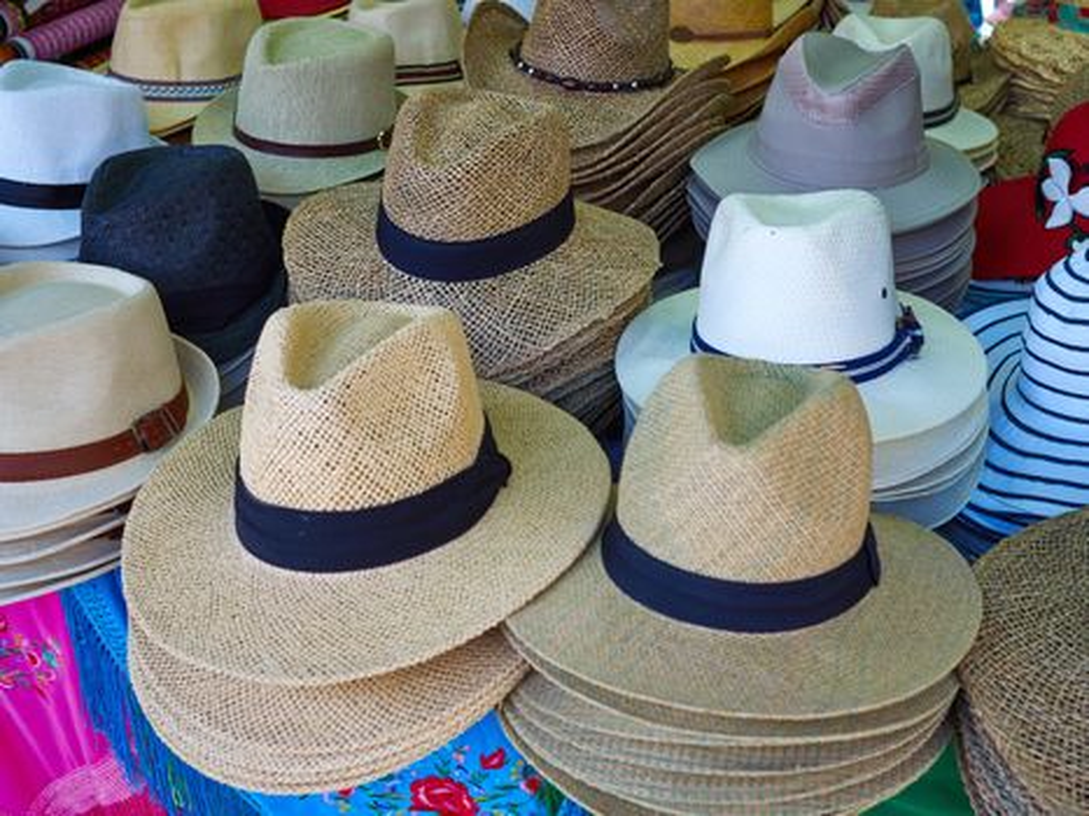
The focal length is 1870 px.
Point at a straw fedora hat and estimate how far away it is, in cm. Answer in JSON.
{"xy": [343, 493], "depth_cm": 122.7}
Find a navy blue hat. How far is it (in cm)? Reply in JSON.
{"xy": [192, 241], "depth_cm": 157.6}
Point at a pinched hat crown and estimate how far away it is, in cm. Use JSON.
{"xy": [749, 472], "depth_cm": 114.5}
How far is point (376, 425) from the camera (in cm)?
121.9
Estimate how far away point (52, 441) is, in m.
1.405
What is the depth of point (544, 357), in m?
1.440
